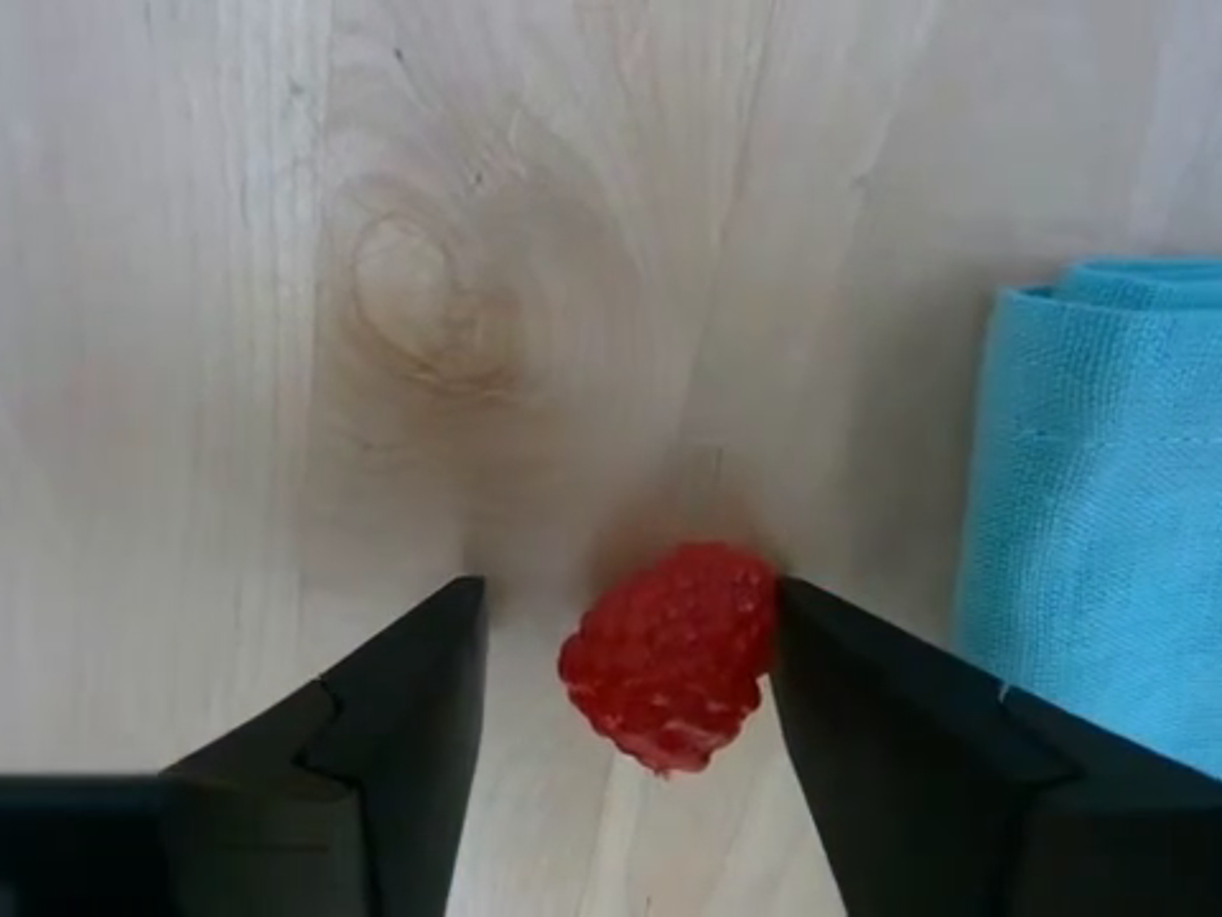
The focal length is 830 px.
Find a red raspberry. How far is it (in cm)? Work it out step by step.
Location: (670, 653)
Opposite edges: (610, 740), (753, 551)
Size in the image = sqrt((753 - 610)**2 + (740 - 551)**2) = 237 px
True size ~ 2.9 cm
Depth = focal length * true size / size in the image = 830 * 2.9 / 237 = 10.2 cm
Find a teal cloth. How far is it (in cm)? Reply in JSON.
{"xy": [1149, 520], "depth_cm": 9.1}
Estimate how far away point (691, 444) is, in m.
0.101
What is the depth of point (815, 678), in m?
0.085
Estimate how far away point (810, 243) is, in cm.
9.3
